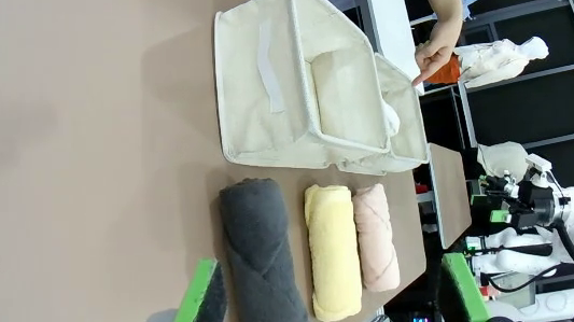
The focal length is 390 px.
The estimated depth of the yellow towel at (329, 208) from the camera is 596 millimeters.
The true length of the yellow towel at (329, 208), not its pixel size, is 208 millimeters.
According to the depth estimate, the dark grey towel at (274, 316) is 409 millimeters from the camera.
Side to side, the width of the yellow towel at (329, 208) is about 72 millimeters.
